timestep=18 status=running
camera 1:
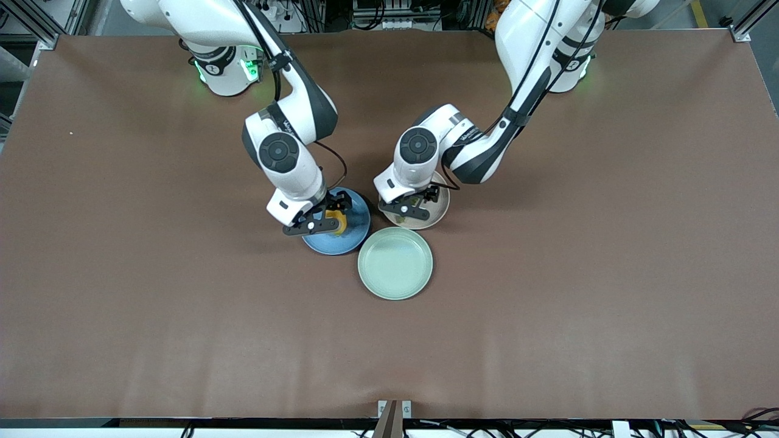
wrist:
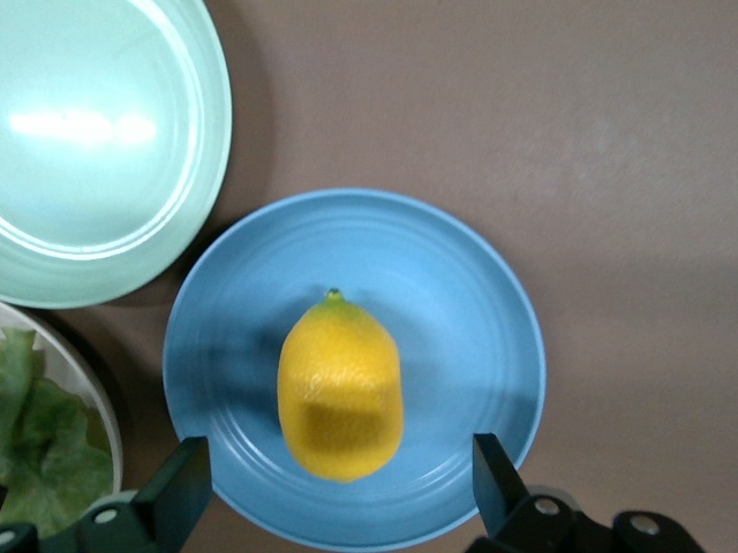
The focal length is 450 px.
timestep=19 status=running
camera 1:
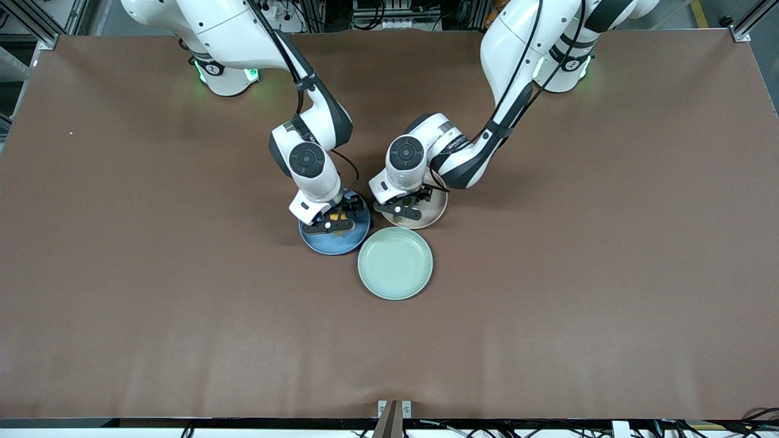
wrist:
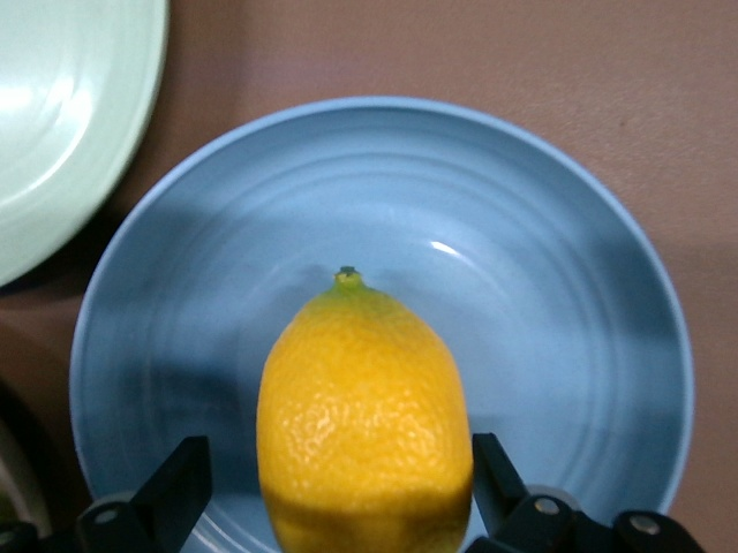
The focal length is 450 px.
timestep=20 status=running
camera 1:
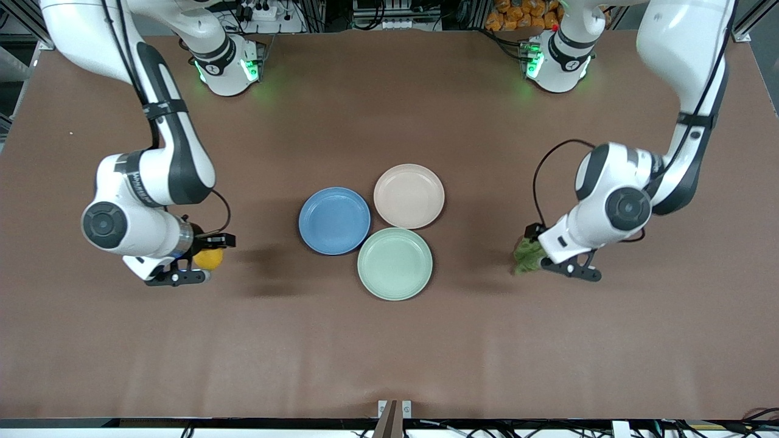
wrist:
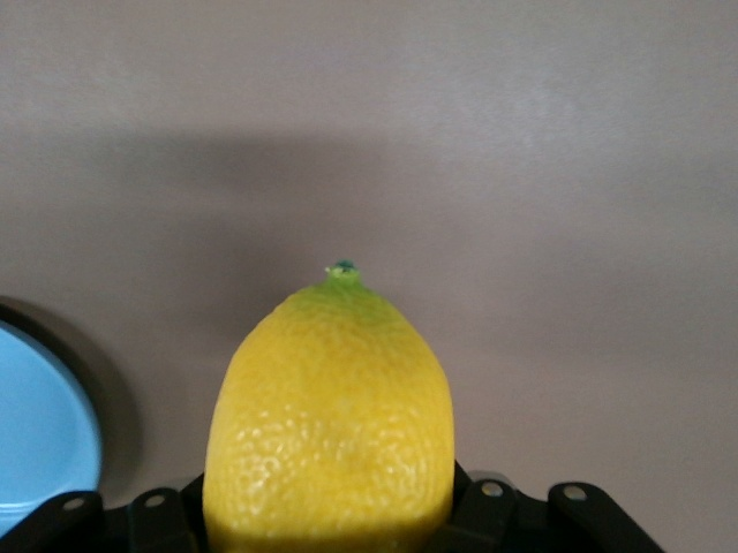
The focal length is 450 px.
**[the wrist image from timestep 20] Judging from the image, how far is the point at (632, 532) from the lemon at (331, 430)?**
Somewhere around 67 millimetres.

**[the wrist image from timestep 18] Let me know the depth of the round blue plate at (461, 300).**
The round blue plate at (461, 300) sits about 236 millimetres away.

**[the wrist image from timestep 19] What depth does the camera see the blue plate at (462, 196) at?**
I'd say 145 millimetres.

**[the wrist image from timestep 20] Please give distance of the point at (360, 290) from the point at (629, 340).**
It comes to 254 millimetres.

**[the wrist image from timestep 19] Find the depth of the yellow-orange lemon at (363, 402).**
It's roughly 103 millimetres from the lens.

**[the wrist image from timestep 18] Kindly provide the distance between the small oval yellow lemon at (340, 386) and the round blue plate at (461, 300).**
~84 millimetres

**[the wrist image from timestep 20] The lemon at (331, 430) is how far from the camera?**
Its depth is about 88 millimetres.

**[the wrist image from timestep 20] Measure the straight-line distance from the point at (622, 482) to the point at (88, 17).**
About 463 millimetres, straight-line.

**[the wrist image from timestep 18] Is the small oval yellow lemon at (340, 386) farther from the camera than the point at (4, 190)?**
no

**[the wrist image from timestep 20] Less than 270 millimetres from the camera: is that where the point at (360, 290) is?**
yes

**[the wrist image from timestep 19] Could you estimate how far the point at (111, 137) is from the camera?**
Estimated at 136 millimetres.

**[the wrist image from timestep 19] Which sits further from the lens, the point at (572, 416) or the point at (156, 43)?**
The point at (572, 416) is farther.

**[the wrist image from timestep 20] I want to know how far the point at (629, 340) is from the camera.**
296 millimetres.

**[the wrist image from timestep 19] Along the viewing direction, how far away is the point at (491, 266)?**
Around 151 millimetres.

